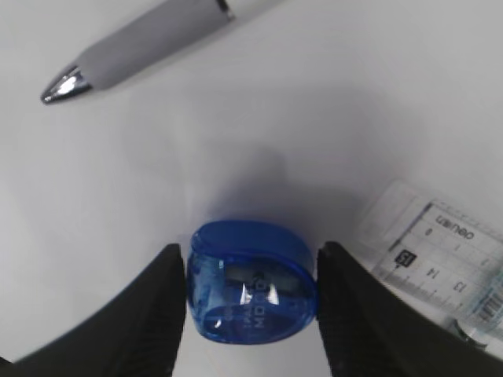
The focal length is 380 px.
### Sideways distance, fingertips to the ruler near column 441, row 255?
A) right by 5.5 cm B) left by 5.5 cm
A)

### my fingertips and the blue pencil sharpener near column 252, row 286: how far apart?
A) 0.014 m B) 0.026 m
A)

